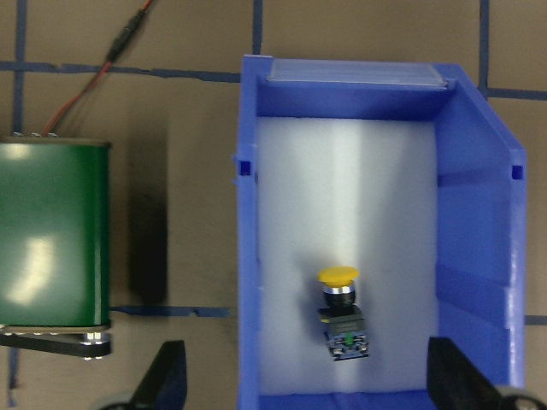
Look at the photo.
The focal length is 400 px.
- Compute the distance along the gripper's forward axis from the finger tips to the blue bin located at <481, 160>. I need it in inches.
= 7.6
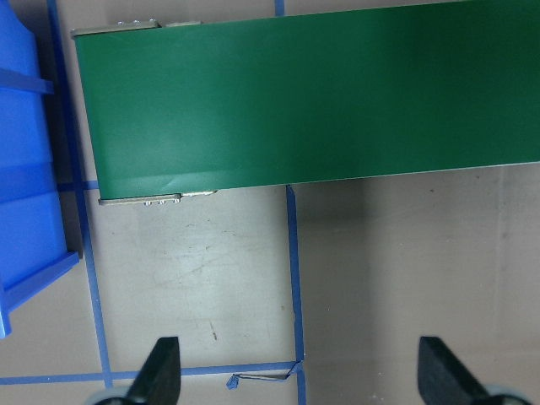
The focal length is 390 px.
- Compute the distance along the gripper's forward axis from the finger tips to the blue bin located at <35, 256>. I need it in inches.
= 8.8
